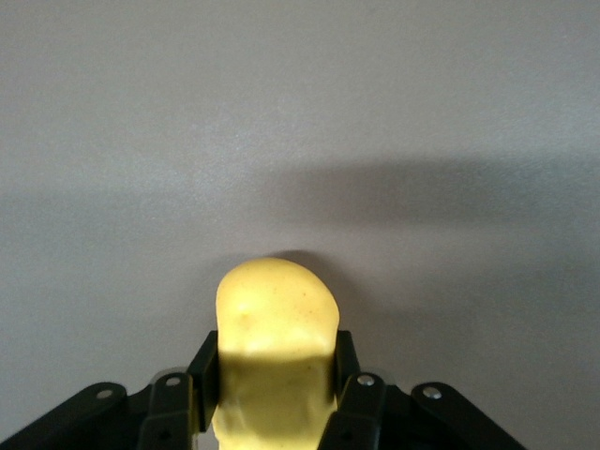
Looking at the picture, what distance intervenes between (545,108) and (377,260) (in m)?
0.10

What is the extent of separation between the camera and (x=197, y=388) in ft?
0.40

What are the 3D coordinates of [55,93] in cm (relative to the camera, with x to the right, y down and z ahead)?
(-12.0, -6.6, 17.5)

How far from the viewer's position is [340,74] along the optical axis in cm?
16.1

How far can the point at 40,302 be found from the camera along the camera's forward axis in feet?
0.62

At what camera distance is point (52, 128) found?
17.7cm

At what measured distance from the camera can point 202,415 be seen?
0.12 m

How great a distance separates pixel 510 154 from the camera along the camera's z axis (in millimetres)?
156

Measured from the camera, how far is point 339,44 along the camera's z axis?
6.27 inches

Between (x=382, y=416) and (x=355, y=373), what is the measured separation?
23 millimetres

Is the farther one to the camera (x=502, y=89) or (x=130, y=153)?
(x=130, y=153)

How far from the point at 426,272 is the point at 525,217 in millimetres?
49

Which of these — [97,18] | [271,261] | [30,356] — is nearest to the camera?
[271,261]

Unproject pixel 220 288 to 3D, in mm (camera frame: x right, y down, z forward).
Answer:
(-33, 24, 144)

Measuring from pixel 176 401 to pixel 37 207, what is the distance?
5.50 inches

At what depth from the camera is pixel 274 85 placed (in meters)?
0.16

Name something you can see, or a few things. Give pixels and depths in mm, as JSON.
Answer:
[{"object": "yellow potato", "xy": [277, 318], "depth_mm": 134}]
